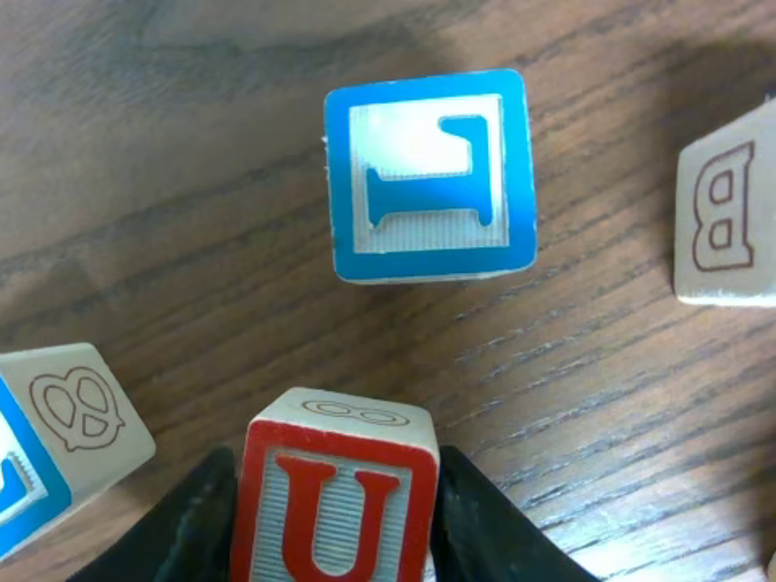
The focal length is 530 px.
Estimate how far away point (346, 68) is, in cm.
11.1
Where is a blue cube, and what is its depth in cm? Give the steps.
Position in the image: (429, 143)
Endpoints: (330, 188), (533, 170)
Apparent span = √((533 - 330)² + (188 - 170)²) = 204 px
Physical span ≈ 3.0 cm
Distance from the camera = focal length × physical span / apparent span = 530 × 3.0 / 204 = 7.8 cm
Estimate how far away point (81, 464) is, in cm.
9.1
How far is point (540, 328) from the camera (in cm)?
10.5
